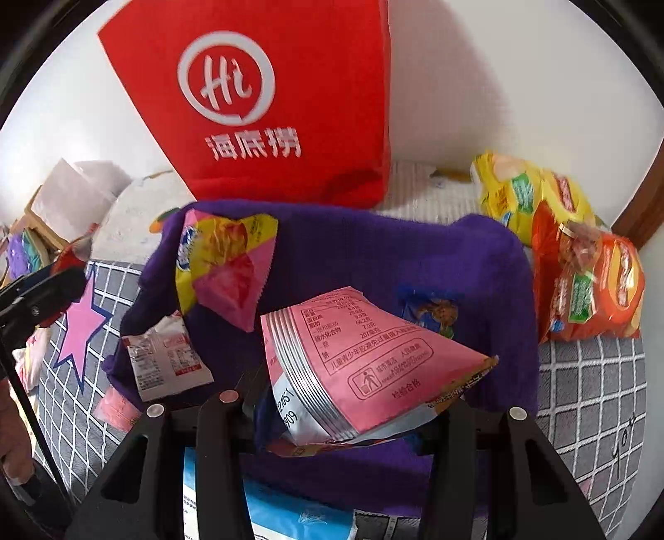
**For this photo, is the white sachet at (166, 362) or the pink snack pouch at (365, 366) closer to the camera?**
The pink snack pouch

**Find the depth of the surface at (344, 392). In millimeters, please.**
About 63 millimeters

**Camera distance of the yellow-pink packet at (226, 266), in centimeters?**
About 18.2 centimeters

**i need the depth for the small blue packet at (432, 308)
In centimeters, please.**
About 17.9 centimeters

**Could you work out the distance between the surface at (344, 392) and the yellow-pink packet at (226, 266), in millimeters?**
About 153 millimeters

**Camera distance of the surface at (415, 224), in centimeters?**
About 19.8 centimeters

